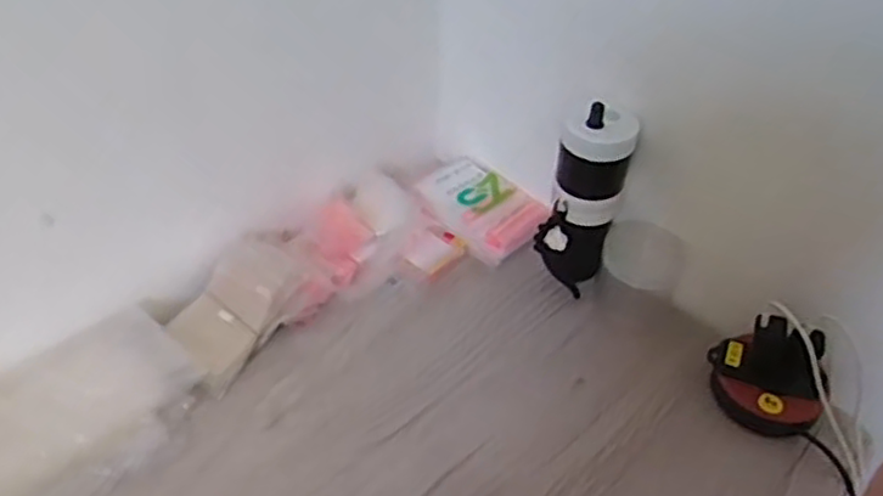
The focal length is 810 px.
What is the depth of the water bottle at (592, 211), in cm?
96.9
